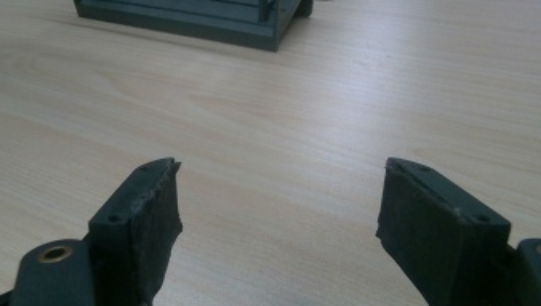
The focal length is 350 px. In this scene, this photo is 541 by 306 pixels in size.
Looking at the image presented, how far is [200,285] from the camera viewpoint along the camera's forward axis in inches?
5.85

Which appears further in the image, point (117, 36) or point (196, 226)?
point (117, 36)

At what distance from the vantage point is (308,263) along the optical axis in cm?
16.0

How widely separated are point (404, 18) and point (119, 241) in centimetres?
39.5

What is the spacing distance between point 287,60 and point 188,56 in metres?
0.087

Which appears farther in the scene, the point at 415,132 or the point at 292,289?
the point at 415,132

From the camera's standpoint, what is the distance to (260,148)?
217 mm

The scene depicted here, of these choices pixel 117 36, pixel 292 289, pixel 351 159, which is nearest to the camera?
pixel 292 289

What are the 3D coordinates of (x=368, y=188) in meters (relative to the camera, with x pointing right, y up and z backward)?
(0.054, -0.019, -0.196)

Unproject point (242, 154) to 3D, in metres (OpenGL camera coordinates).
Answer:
(-0.017, -0.001, -0.212)

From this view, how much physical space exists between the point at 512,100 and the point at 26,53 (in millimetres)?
407

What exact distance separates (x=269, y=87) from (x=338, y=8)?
0.186 meters

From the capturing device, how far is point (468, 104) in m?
0.260

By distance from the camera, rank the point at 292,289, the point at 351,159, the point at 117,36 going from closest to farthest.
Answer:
the point at 292,289 < the point at 351,159 < the point at 117,36

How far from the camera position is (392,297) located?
0.491 ft

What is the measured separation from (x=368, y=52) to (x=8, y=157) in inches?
11.46

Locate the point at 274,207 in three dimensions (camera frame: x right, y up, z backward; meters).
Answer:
(0.002, -0.029, -0.183)

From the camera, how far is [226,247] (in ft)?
0.536

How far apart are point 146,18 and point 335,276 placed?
1.005 ft

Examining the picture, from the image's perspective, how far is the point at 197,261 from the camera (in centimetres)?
15.7

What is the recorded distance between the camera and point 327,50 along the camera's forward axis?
1.054ft

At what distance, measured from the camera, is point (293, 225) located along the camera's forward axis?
0.175 m
